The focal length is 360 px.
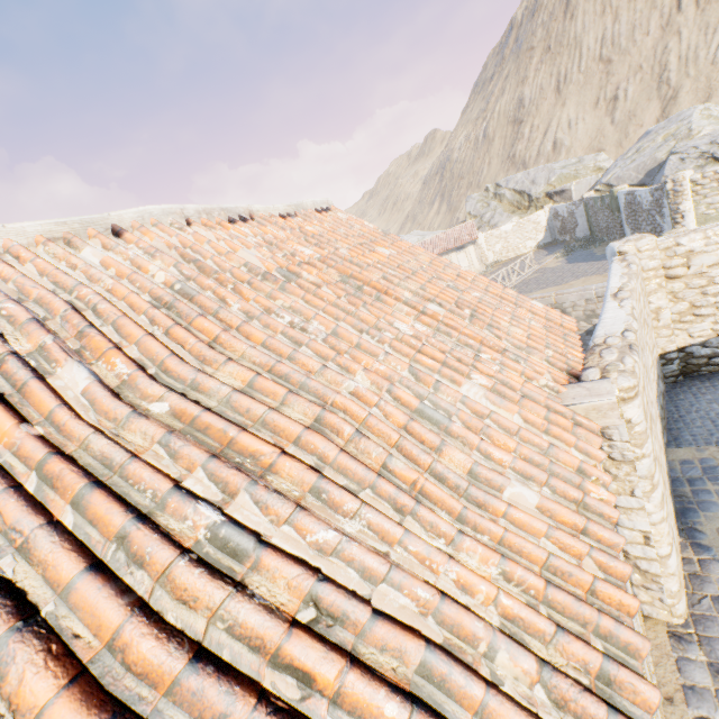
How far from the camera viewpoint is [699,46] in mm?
39844

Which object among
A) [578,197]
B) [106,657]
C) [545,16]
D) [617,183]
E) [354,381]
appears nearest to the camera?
[106,657]

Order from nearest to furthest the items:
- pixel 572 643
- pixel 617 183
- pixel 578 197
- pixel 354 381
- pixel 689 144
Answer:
pixel 572 643 → pixel 354 381 → pixel 689 144 → pixel 617 183 → pixel 578 197

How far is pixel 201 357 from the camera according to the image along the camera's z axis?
2115mm

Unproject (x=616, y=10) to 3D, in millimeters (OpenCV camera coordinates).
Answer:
(36707, -49880, 51406)

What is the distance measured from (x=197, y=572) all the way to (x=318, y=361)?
1483 millimetres

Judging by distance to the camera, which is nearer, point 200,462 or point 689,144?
point 200,462

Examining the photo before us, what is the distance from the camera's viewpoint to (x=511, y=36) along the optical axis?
253 feet

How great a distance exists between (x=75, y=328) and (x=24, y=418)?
2.14 ft

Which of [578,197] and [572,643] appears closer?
[572,643]

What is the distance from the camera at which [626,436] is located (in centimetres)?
343

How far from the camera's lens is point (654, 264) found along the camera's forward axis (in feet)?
23.4

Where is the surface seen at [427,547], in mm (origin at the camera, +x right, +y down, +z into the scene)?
(294, 815, 1557)

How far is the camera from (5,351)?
168 cm

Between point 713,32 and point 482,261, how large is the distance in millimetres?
39647

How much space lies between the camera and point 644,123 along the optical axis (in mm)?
41344

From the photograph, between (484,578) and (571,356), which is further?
(571,356)

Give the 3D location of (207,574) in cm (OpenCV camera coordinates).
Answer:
(-52, 73, 122)

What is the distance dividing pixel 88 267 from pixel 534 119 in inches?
2843

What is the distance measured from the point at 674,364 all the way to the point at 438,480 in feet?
27.9

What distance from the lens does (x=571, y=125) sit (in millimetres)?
49875

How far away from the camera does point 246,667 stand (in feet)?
3.66

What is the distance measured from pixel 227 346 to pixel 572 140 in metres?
62.6
